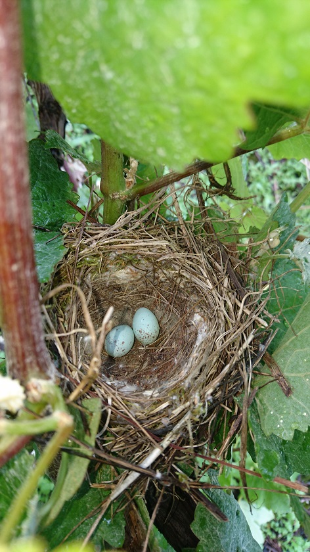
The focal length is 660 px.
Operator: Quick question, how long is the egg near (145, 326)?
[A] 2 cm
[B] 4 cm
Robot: [A] 2 cm
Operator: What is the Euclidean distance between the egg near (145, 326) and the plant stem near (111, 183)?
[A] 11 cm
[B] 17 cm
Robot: [A] 11 cm
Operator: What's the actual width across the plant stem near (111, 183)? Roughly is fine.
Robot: 1 cm
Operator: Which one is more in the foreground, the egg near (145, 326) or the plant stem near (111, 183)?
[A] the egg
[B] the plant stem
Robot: [B] the plant stem
